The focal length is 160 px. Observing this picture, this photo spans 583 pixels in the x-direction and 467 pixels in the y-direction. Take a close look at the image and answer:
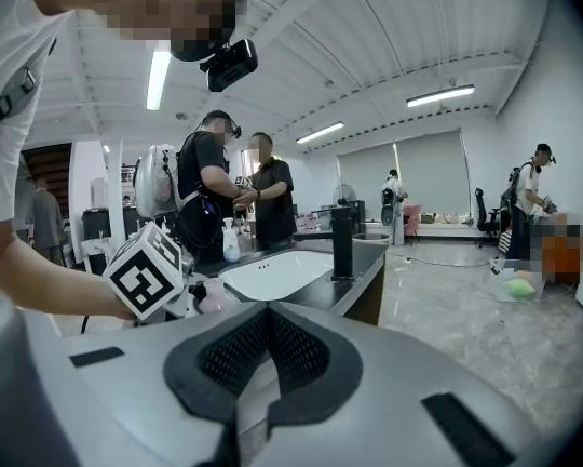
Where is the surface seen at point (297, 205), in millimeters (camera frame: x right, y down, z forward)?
(222, -989, 5784)

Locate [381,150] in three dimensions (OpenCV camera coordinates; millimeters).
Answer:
(2472, -2165, 3834)

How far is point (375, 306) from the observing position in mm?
676

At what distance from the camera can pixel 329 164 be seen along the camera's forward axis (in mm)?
4723

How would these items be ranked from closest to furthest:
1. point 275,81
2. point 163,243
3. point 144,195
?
point 163,243, point 144,195, point 275,81

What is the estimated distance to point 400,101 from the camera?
2.304m

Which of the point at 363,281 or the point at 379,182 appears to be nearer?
the point at 363,281

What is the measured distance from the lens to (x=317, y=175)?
16.520 ft

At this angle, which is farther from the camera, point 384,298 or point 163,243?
point 384,298

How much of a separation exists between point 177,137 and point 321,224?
14.059ft

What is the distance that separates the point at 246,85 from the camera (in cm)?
180.6

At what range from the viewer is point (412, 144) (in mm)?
3268

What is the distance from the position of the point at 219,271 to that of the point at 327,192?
16.110 feet

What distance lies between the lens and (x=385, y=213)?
3263 mm

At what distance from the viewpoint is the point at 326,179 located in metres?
4.917

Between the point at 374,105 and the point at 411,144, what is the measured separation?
1.580 meters

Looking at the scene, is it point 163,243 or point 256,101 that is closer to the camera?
point 163,243

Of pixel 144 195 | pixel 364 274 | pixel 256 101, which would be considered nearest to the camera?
pixel 364 274

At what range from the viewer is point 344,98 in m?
2.316

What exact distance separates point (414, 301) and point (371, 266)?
4.807 feet

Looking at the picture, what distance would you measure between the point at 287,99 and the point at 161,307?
10.602 ft

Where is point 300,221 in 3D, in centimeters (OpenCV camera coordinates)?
(28.9, -38.4, 503.2)

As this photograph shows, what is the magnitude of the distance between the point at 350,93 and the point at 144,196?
325.8cm
